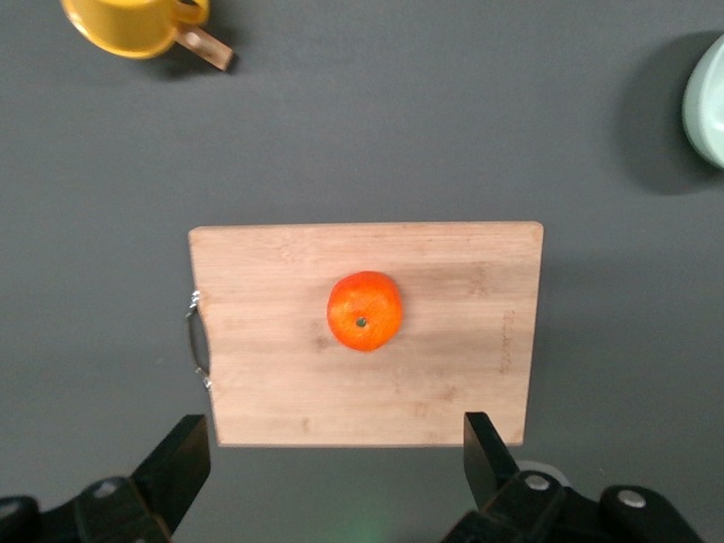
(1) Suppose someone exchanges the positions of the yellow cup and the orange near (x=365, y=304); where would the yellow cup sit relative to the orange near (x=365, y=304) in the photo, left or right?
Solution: Right.
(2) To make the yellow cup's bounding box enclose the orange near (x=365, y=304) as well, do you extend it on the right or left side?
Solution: Right.
